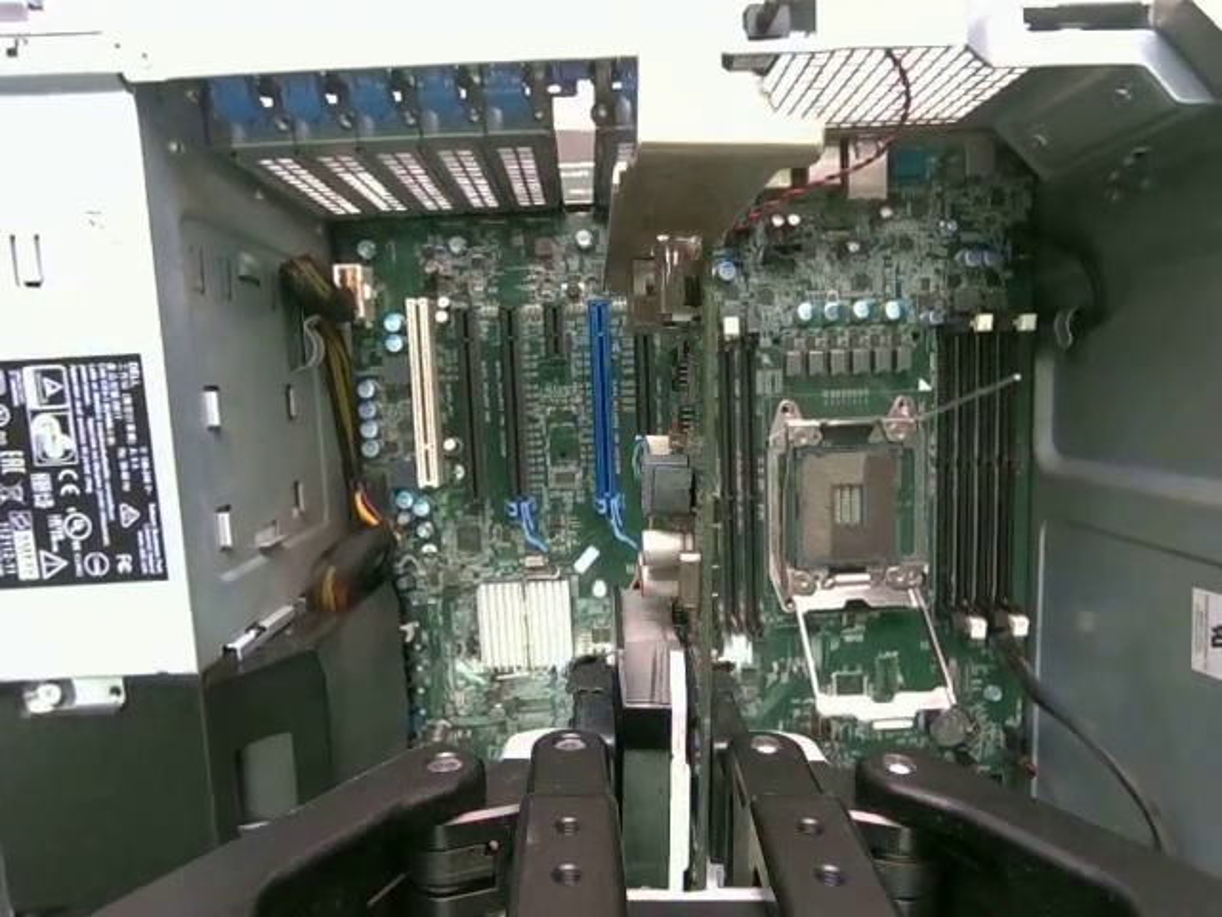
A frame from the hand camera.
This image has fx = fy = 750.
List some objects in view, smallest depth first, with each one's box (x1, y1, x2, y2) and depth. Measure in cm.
- black cable: [1035, 231, 1106, 319], 31.8 cm
- white expansion slot: [405, 298, 443, 489], 33.4 cm
- blue expansion slot: [588, 300, 619, 516], 34.3 cm
- black cable: [1002, 638, 1172, 854], 34.4 cm
- black memory slot: [454, 309, 487, 501], 34.6 cm
- black memory slot: [634, 334, 659, 436], 34.7 cm
- black memory slot: [500, 309, 527, 499], 34.8 cm
- black memory slot: [980, 334, 1002, 609], 35.0 cm
- black memory slot: [999, 334, 1020, 608], 35.1 cm
- green computer motherboard: [336, 145, 1033, 779], 35.1 cm
- black memory slot: [962, 334, 983, 609], 35.5 cm
- black memory slot: [953, 334, 974, 609], 35.7 cm
- black memory slot: [739, 334, 762, 636], 35.7 cm
- silver CPU socket: [768, 395, 928, 613], 35.9 cm
- black memory slot: [934, 334, 957, 608], 36.1 cm
- black memory slot: [718, 346, 743, 634], 36.2 cm

